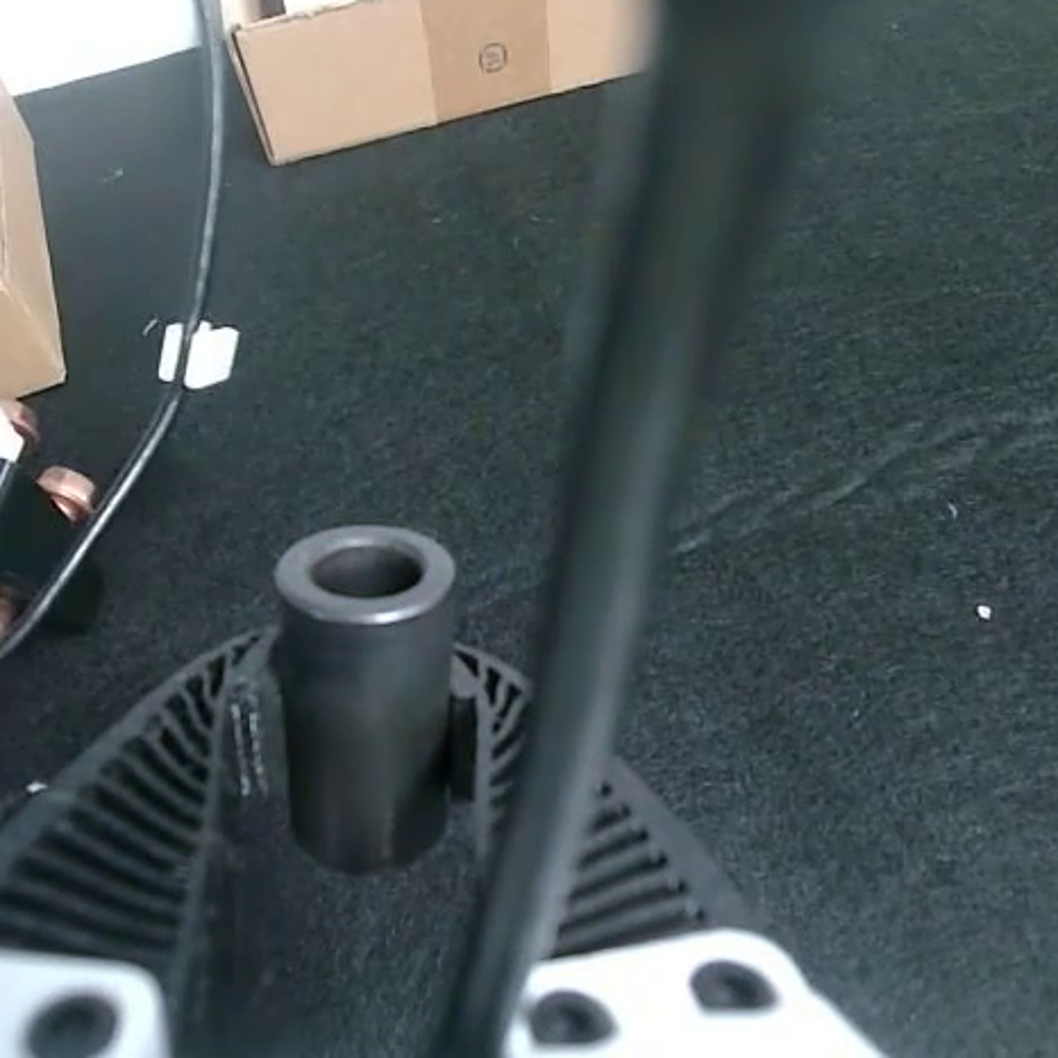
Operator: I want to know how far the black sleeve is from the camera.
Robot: Around 103 mm.
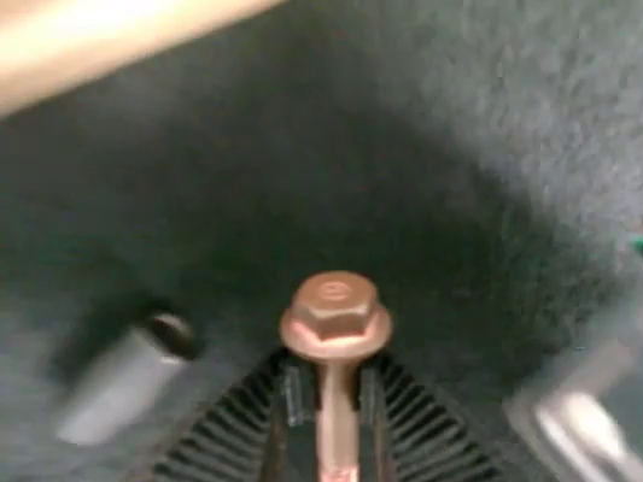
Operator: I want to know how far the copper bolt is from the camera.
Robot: Around 109 mm.
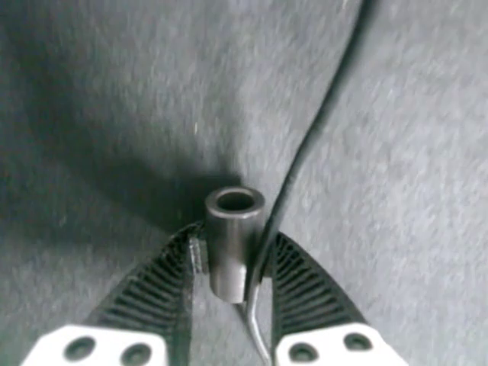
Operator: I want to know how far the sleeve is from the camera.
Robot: Around 111 mm.
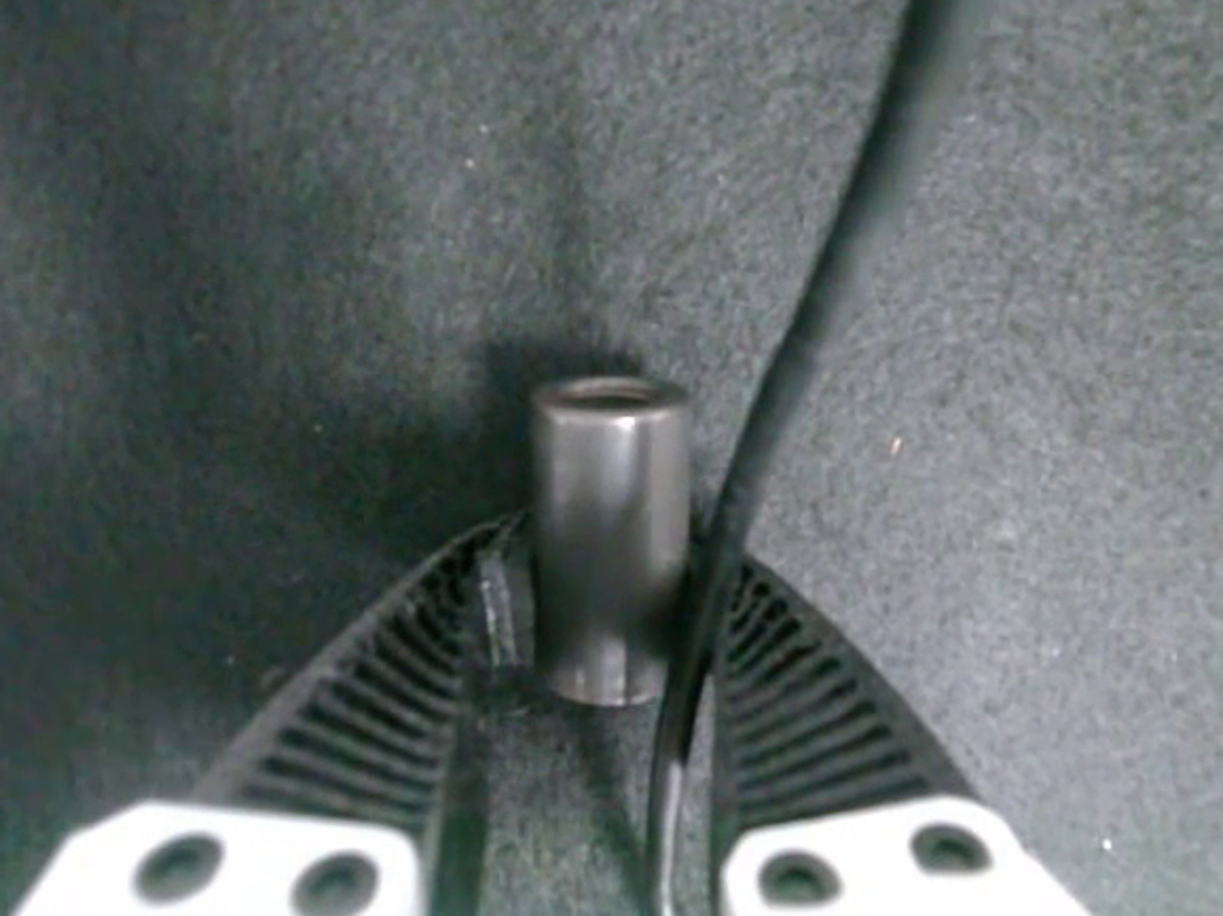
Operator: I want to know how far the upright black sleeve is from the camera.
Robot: Around 104 mm.
